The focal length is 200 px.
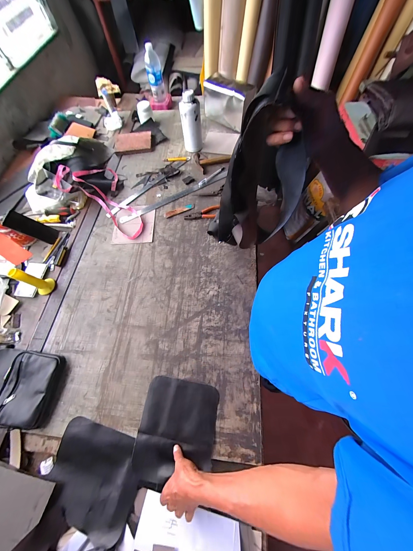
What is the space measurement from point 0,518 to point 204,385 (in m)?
0.554

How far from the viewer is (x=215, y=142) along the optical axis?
102.7cm

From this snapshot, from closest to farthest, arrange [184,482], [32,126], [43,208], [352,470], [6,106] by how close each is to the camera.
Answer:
[352,470] < [184,482] < [43,208] < [6,106] < [32,126]

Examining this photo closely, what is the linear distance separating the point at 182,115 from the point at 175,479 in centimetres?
117.9

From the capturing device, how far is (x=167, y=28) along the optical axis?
5.583 feet

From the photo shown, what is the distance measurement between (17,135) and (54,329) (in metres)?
1.238

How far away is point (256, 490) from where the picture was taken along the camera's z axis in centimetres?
31.7

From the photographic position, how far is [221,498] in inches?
13.27

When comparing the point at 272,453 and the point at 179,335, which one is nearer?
the point at 179,335

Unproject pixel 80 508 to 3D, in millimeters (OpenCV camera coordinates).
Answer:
(-305, 561, 467)

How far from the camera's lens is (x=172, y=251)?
0.741 m

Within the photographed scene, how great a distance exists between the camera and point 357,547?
194mm

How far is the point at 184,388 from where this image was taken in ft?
1.744

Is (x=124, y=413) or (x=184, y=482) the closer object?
(x=184, y=482)

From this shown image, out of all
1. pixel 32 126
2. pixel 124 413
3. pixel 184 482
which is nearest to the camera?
pixel 184 482

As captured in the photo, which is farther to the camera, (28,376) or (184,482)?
(28,376)

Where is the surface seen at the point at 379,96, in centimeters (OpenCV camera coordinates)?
(72.4, -75.1, 84.5)

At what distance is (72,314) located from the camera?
2.146ft

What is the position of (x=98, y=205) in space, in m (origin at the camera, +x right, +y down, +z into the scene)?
(-0.485, -0.315, 0.865)

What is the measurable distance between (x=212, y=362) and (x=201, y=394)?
0.085 m

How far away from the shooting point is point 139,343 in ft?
1.979

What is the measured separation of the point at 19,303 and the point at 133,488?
67.4 cm

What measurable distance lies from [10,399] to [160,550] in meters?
0.521
